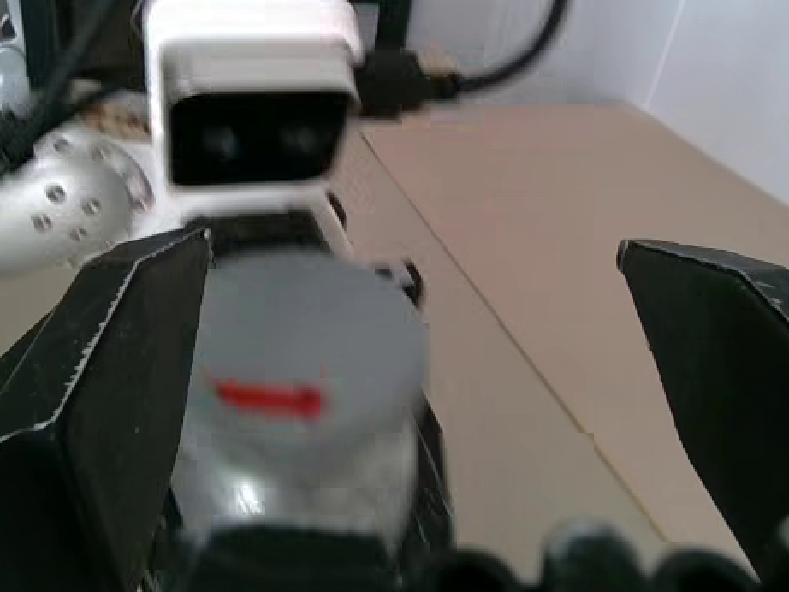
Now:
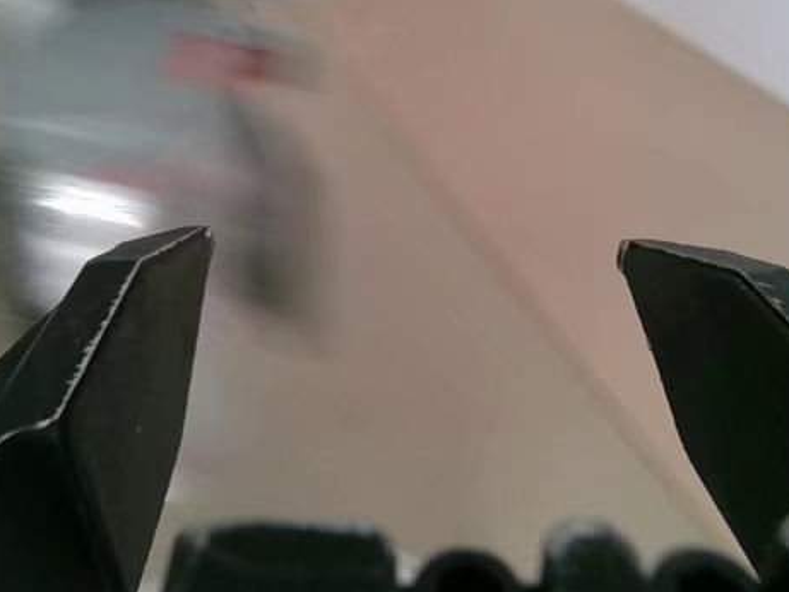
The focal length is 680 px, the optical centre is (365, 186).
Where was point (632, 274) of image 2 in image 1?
on the gripper
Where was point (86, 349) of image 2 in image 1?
on the gripper
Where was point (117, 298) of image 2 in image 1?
on the gripper
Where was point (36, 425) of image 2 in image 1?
on the gripper
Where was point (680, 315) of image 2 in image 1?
on the gripper
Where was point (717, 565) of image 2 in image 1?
on the gripper
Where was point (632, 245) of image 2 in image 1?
on the gripper
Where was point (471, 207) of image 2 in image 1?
[535, 349]
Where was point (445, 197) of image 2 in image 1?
[509, 337]
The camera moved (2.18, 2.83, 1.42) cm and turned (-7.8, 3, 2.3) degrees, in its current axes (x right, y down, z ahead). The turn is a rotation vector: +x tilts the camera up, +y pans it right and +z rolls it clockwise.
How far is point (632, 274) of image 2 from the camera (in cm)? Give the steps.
Same point in image 1: it moves with the camera, so can't triangulate
Estimated depth ≈ 10.2 cm
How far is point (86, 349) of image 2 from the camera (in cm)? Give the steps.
Same point in image 1: it moves with the camera, so can't triangulate
Estimated depth ≈ 6.4 cm
